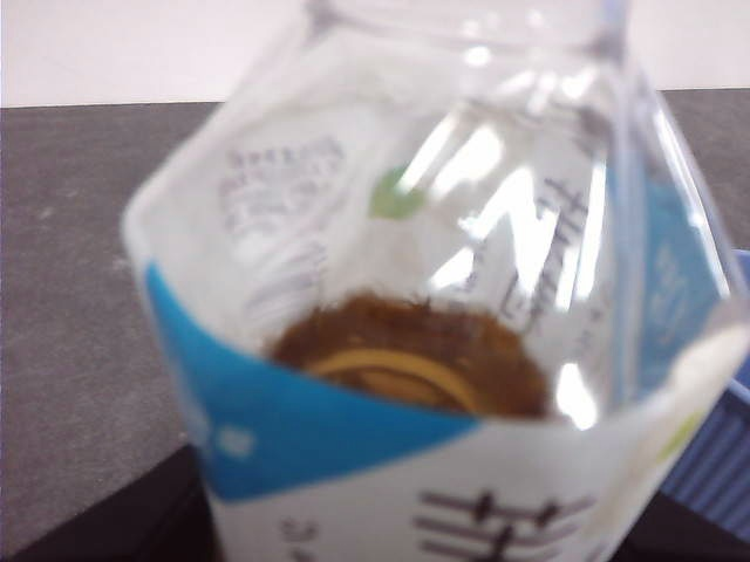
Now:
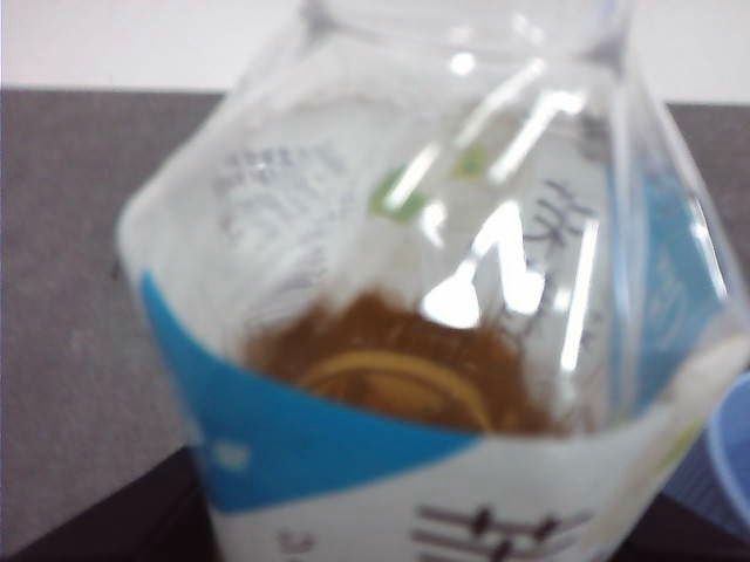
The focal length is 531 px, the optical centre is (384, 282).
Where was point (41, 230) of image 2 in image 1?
out of view
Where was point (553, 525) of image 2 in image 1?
on the gripper
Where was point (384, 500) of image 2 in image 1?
moved
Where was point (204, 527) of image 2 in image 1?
on the gripper
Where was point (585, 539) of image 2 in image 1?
on the gripper
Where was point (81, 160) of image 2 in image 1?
out of view
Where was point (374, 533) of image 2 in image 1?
moved
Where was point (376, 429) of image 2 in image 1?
on the gripper
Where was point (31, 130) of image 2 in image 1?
out of view
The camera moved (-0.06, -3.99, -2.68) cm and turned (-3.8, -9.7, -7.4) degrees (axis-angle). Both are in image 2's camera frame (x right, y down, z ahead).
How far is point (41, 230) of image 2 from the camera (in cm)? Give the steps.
In image 1: out of view, so can't triangulate
Depth by eye ≈ 38.2 cm
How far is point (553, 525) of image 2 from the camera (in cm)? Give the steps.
In image 1: it moves with the camera, so can't triangulate
Depth by eye ≈ 8.0 cm
